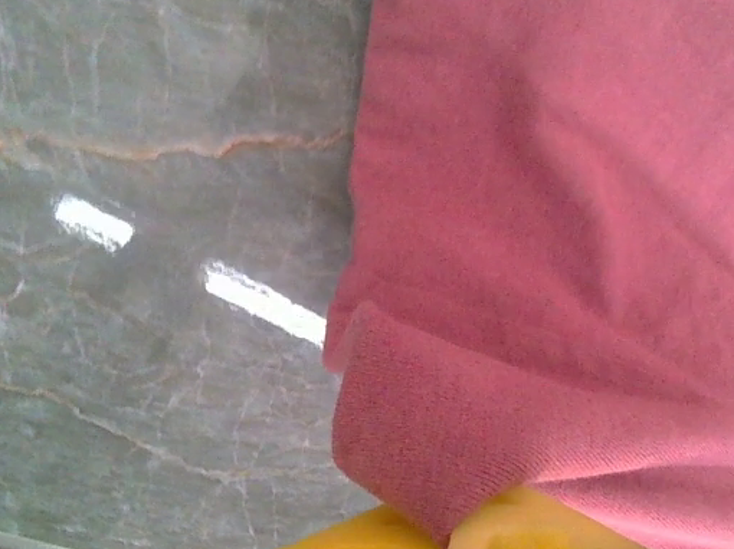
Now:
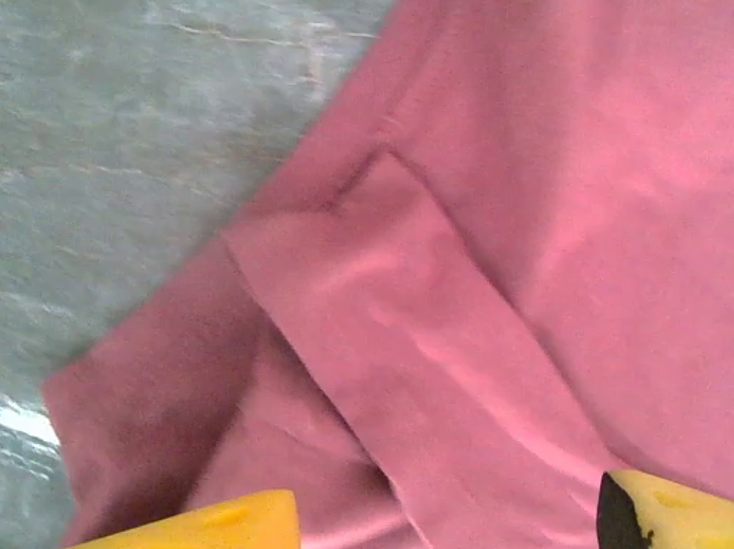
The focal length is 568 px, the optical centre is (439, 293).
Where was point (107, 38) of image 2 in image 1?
out of view
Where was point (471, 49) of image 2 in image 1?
out of view
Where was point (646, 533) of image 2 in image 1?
on the gripper
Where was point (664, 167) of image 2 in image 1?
out of view
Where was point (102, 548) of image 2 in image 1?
on the gripper
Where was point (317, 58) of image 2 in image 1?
out of view
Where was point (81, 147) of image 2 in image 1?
out of view
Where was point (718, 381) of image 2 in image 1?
out of view
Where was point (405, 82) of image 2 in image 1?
out of view
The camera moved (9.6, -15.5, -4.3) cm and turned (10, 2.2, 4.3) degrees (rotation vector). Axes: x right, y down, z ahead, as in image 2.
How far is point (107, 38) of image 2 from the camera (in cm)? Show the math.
Match in image 1: out of view, so can't triangulate
Estimated depth ≈ 15.3 cm
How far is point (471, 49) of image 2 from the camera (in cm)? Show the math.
Match in image 1: out of view, so can't triangulate
Estimated depth ≈ 17.9 cm
